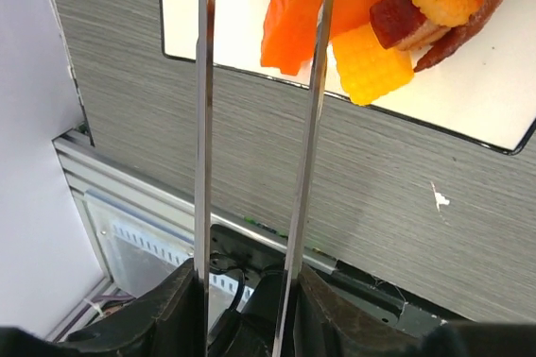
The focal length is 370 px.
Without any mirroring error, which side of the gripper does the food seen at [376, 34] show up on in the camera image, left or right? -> right
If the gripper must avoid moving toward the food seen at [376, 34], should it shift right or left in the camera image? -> left
